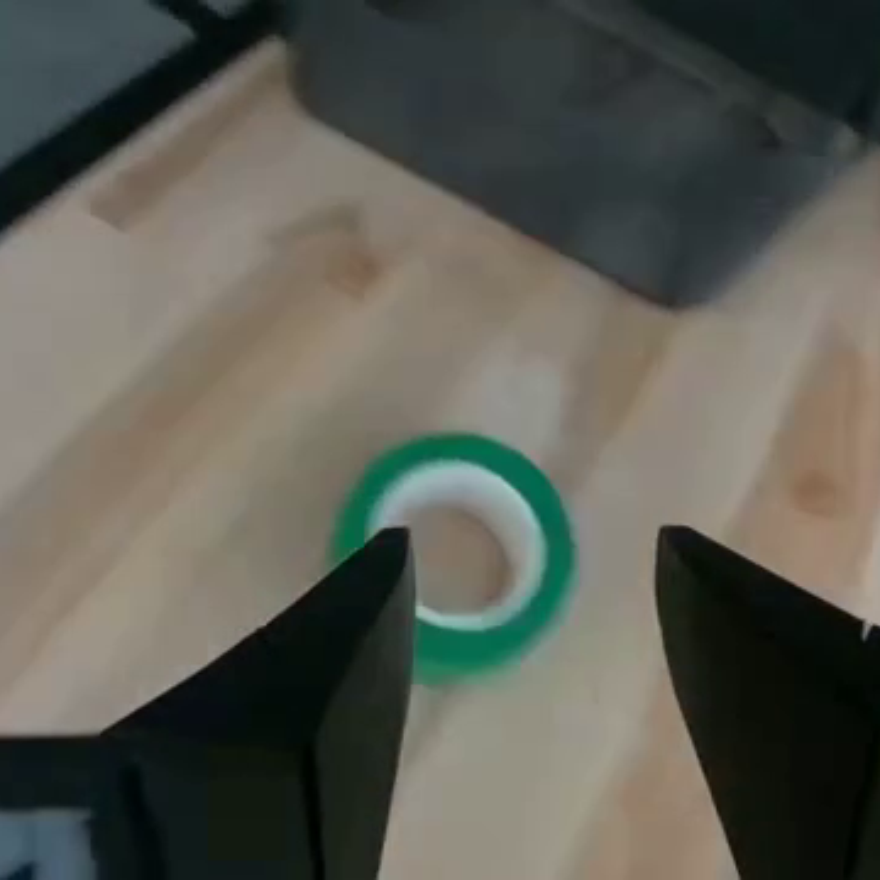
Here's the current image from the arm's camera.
the green tape roll at x=460, y=561 horizontal side vs hand	left
the dark grey box at x=605, y=147 horizontal side vs hand	right
fingertip plane to the dark grey box at x=605, y=147	15.4 centimeters
fingertip plane to the green tape roll at x=460, y=561	9.8 centimeters
